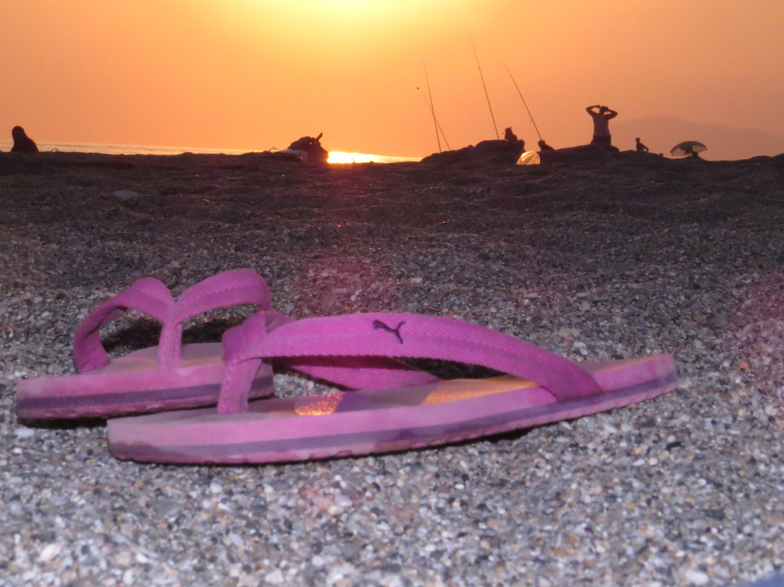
End to end, the flip flop y-strap at column 393, row 345 spans about sixteen centimetres.
Judging from the image, the pink flip flop at column 379, row 400 is about twenty-four centimetres long.
The pink flip flop at column 379, row 400 lies at roughly forty-eight centimetres from the camera.
The camera is separated from the flip flop y-strap at column 393, row 345 by forty-four centimetres.
